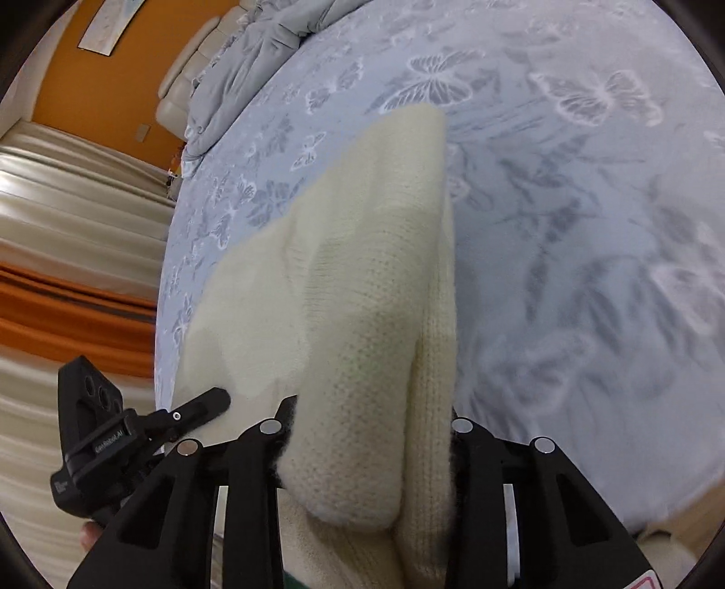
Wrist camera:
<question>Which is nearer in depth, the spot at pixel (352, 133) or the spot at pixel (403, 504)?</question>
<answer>spot at pixel (403, 504)</answer>
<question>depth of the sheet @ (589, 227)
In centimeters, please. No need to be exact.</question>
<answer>12</answer>
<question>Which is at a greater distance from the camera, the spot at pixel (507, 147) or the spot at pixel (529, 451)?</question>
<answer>spot at pixel (507, 147)</answer>
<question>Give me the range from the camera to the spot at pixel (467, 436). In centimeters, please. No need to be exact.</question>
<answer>7</answer>
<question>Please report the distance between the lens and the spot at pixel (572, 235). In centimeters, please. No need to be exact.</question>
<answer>12</answer>
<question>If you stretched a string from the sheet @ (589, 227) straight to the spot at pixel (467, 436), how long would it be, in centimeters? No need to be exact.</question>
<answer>13</answer>
